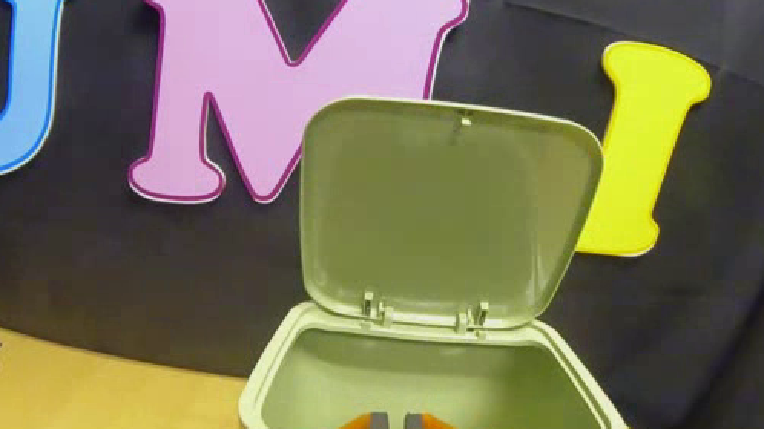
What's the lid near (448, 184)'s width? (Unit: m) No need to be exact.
About 0.19 metres across.
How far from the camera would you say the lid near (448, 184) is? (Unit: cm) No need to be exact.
The depth is 30 centimetres.
